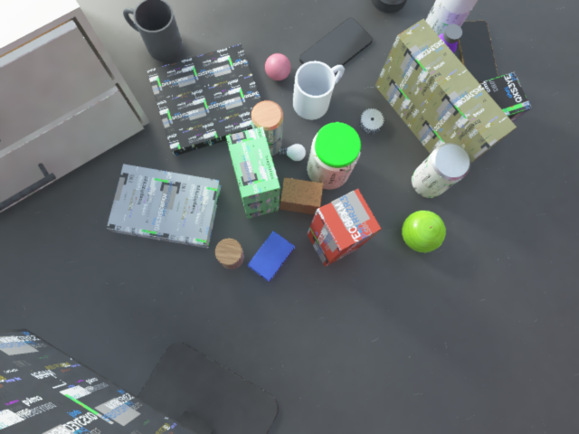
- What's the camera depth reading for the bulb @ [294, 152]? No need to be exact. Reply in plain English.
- Depth: 861 mm.
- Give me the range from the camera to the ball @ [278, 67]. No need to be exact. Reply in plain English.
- The depth is 880 mm.
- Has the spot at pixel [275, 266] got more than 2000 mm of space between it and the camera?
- No
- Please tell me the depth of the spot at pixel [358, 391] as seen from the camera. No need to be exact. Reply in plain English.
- Estimated at 802 mm.
